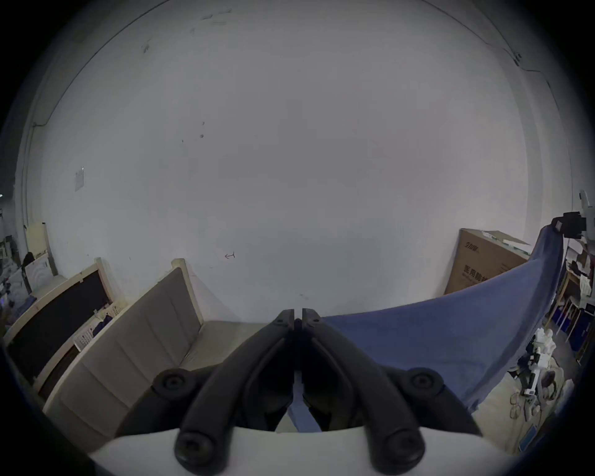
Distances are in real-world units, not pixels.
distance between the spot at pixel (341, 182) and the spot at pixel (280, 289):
21.7 inches
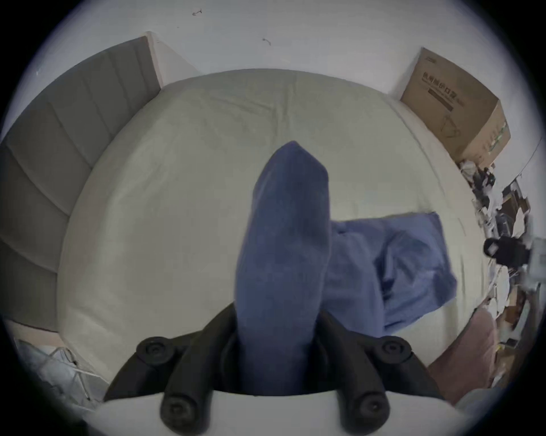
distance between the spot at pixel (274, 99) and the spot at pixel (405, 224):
17.9 inches
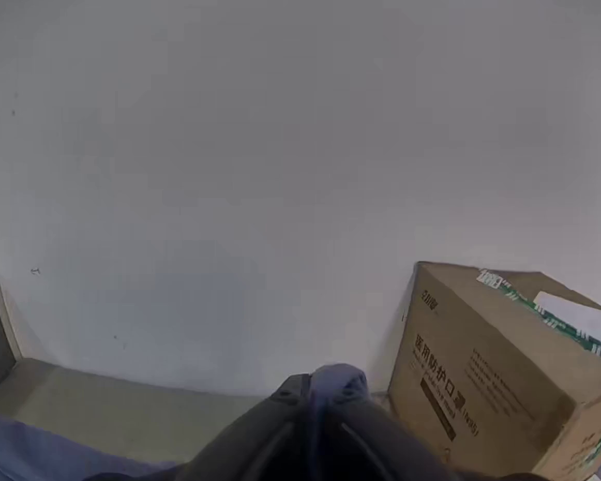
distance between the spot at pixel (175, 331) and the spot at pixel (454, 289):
31.2 inches
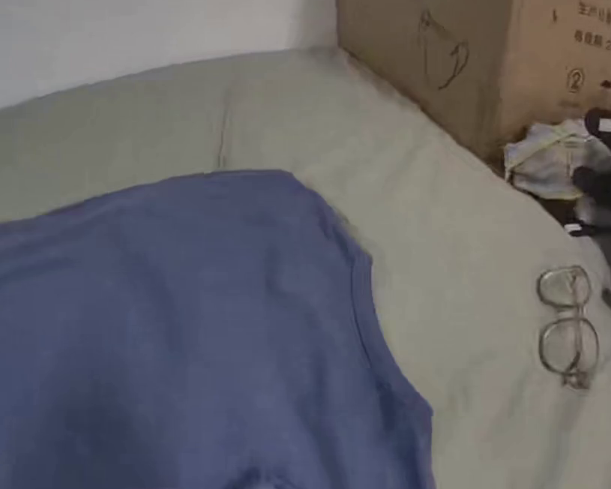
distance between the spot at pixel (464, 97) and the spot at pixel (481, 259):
12.1 inches
